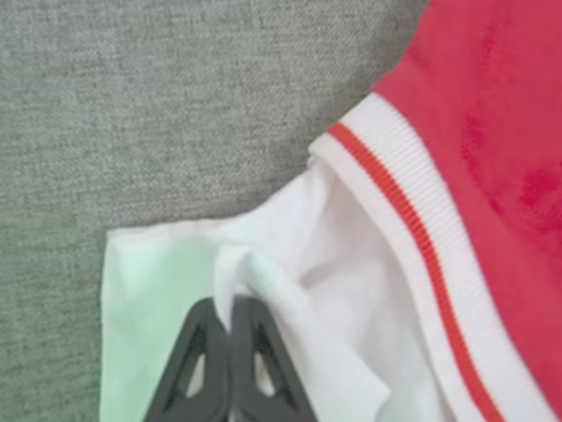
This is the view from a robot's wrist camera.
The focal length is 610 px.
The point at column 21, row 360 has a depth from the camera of 11.3 centimetres.
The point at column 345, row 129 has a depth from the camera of 12.0 centimetres.
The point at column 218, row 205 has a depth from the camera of 12.7 centimetres.
